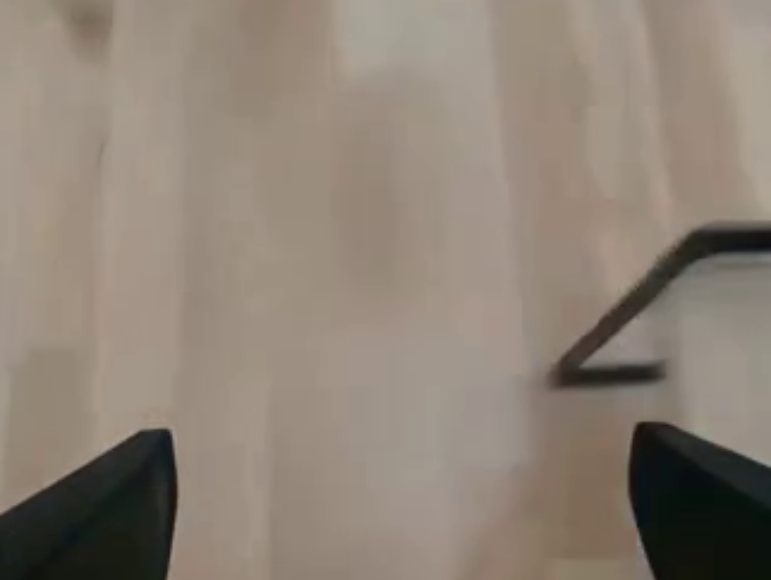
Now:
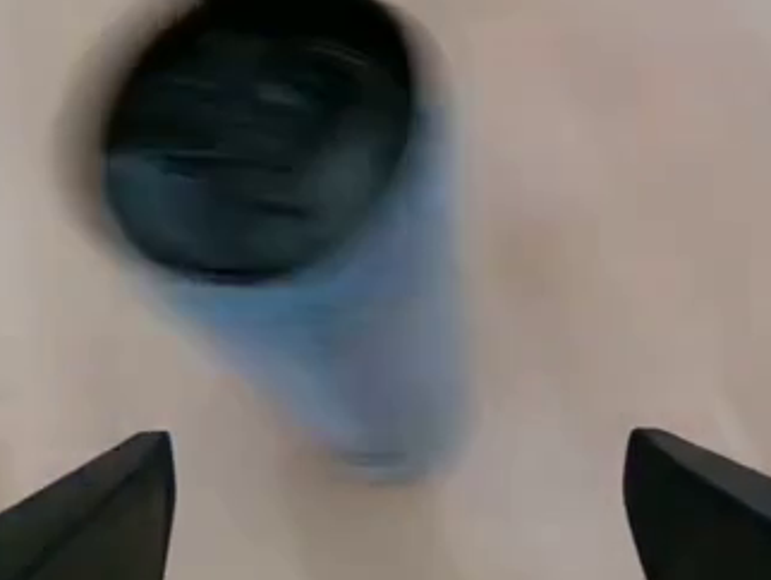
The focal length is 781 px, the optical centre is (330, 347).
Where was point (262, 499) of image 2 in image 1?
[19, 385]
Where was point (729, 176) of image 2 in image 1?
[346, 300]
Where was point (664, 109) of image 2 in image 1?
[333, 248]
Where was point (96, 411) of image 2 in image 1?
out of view
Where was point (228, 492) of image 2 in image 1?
[3, 375]
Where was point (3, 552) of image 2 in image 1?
on the gripper
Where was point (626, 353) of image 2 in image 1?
[242, 377]
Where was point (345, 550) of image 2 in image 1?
[51, 427]
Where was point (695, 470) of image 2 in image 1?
on the gripper
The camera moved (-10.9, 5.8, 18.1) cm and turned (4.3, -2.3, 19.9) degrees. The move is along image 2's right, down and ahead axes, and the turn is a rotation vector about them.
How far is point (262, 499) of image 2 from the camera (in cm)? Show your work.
Same point in image 1: (19, 385)
Lens distortion: small
Without the rotation = (19, 385) rotated by (-4.3, 2.3, -19.9) degrees = (92, 540)
Shift in x = 92 - 262 = -170 px
Pixels from centre = 92 - 330 = -238 px
Depth = (focal length · move right - pixels from centre · move ahead) / shift = (781 · (-10.9) - (-238) · 18.1) / (-170) = (-8512.9 - (-4307.8)) / (-170) = -4205.1 / (-170) = 24.7 cm
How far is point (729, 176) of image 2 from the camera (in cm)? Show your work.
Same point in image 1: (346, 300)
Lens distortion: small
Without the rotation = (346, 300) rotated by (-4.3, 2.3, -19.9) degrees = (370, 349)
Shift in x = 370 - 729 = -359 px
Pixels from centre = 370 - 330 = 40 px
Depth = (focal length · move right - pixels from centre · move ahead) / shift = (781 · (-10.9) - 40 · 18.1) / (-359) = (-8512.9 - 724) / (-359) = -9236.9 / (-359) = 25.7 cm
